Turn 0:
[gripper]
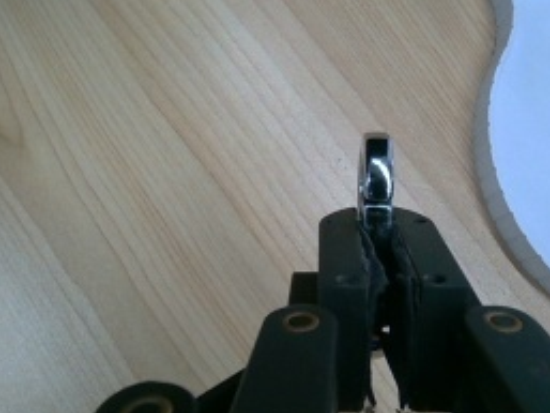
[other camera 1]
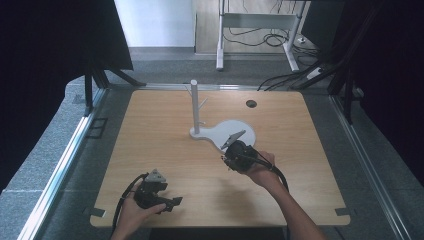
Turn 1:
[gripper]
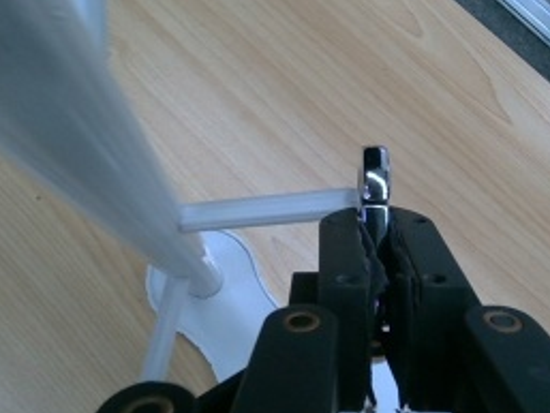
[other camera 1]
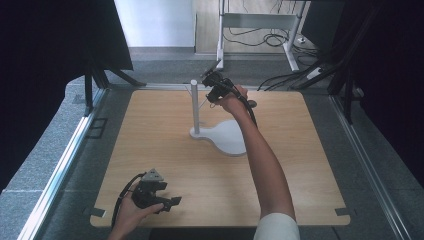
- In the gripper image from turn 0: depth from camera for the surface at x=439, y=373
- 76 mm.
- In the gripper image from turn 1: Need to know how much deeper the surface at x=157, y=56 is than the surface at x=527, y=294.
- by 42 mm
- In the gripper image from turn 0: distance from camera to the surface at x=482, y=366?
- I'd estimate 62 mm.
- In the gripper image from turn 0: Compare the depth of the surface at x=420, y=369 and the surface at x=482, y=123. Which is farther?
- That would be the surface at x=482, y=123.
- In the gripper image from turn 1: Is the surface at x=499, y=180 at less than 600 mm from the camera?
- Yes.
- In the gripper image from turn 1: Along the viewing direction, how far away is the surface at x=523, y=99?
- About 297 mm.
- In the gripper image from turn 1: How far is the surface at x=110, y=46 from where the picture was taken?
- It's roughly 306 mm from the lens.
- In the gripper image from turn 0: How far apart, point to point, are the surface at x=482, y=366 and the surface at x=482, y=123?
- Straight line: 157 mm.
